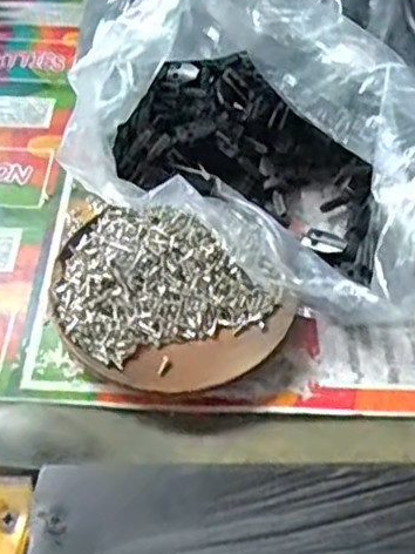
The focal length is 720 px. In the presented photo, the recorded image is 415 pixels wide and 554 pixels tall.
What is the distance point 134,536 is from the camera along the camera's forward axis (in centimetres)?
28.6

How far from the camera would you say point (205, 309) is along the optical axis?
1.137 feet

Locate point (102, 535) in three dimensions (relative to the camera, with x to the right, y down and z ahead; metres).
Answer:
(-0.039, 0.096, 0.286)

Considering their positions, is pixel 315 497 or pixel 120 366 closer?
pixel 315 497

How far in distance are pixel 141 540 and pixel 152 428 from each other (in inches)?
1.99

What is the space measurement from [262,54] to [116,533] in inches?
10.15

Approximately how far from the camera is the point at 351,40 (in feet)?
1.205

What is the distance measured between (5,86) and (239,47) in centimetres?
16.8

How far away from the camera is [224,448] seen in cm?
32.0

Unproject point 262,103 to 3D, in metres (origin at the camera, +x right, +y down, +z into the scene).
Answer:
(0.032, -0.100, 0.412)

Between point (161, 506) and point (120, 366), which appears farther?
point (120, 366)

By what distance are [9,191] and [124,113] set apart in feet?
0.269

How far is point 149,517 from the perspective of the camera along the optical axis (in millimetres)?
290

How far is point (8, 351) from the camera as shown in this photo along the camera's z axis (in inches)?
13.39

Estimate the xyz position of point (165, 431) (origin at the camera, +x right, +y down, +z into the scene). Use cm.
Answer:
(-1.8, 6.6, 32.3)

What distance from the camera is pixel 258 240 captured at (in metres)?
0.364

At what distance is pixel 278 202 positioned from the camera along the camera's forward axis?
1.330ft

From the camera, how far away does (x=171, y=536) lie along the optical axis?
28.6 cm

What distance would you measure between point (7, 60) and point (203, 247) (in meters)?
0.225

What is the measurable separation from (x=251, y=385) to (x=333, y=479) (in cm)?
5.2
